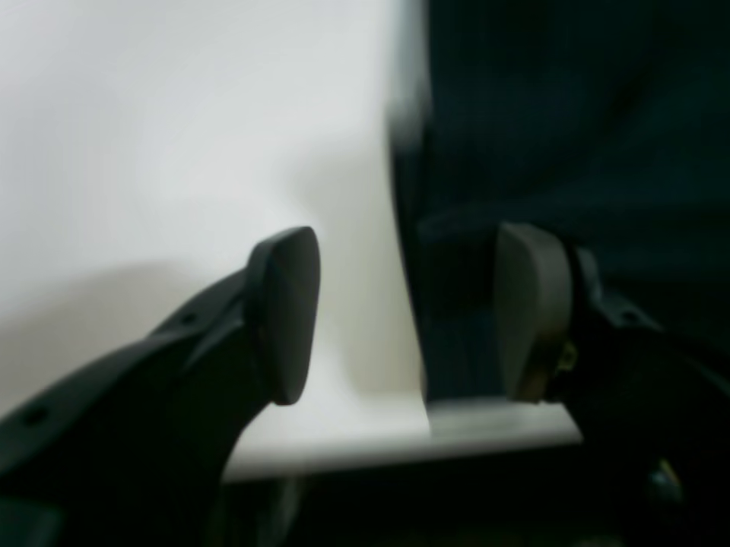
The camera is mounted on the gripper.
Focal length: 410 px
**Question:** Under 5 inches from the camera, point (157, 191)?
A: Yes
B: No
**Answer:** B

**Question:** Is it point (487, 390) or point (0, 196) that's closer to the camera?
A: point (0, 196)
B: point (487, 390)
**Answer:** B

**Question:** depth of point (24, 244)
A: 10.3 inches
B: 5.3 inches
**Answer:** A

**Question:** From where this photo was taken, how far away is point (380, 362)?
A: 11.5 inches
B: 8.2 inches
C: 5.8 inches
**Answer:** B

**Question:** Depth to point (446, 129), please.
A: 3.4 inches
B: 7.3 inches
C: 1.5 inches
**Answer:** B

